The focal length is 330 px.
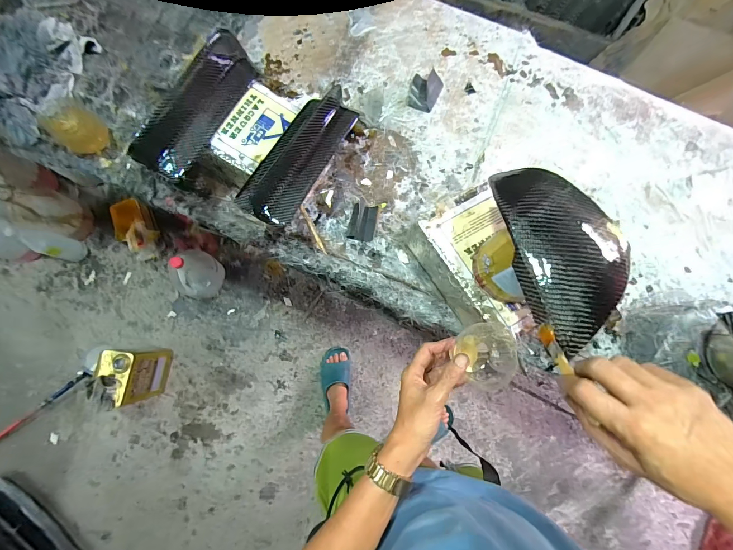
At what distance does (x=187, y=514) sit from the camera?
1.155 m

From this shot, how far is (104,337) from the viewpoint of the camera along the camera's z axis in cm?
123.4

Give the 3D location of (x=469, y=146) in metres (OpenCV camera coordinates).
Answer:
(0.212, -0.265, 0.690)

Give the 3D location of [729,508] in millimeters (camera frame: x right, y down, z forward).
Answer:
(251, 162, 231)

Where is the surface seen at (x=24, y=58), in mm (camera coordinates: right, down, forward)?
(-659, -417, 645)

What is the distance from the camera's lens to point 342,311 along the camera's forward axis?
4.334 ft

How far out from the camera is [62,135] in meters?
0.590

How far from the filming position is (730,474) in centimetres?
23.5

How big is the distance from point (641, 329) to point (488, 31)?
26.91 inches

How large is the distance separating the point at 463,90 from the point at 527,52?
17.6cm

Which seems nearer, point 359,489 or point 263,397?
point 359,489

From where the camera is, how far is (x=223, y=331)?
1267 millimetres

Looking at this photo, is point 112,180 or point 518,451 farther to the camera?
point 518,451

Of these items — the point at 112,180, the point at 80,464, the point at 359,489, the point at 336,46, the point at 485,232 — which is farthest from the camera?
the point at 80,464

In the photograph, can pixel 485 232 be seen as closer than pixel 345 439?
Yes

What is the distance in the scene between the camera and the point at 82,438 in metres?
1.137

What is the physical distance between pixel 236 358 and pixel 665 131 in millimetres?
1383

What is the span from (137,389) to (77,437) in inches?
12.81

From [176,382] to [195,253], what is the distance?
18.90 inches

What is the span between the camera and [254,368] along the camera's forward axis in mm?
1259

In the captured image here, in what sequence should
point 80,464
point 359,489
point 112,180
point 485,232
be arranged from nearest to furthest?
point 359,489 → point 485,232 → point 112,180 → point 80,464

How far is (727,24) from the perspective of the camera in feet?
3.644

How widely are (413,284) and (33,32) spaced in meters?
0.881
